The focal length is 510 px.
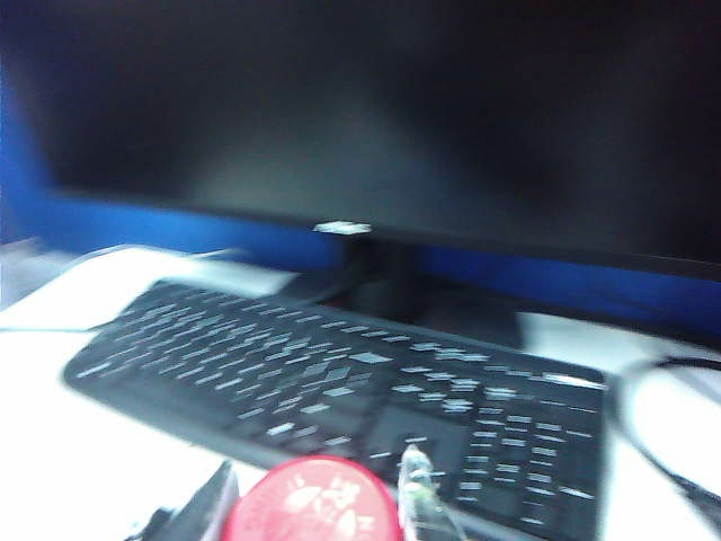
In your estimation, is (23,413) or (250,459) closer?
(250,459)

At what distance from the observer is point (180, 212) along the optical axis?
1.438ft

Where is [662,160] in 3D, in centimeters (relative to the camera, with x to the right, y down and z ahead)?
(15.8, -5.8, 27.4)

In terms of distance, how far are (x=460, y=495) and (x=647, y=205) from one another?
0.674ft

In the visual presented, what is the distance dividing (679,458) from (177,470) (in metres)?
0.355

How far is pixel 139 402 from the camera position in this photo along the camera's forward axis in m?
0.409

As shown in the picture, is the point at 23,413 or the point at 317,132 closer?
the point at 317,132

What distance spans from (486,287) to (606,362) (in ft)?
0.439

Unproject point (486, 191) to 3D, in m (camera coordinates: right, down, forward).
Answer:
(0.075, -0.049, 0.322)

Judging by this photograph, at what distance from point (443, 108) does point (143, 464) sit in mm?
328

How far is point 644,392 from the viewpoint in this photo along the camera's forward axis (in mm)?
408

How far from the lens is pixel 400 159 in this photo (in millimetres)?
332

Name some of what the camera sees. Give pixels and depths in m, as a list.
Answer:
- small round red cap [312,500]: 0.087 m

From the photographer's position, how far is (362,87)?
1.030 ft

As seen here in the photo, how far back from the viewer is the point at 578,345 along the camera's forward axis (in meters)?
0.462

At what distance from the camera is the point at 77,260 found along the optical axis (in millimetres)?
755

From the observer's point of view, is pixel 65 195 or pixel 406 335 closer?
pixel 406 335

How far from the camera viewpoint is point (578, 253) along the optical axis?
1.059 feet
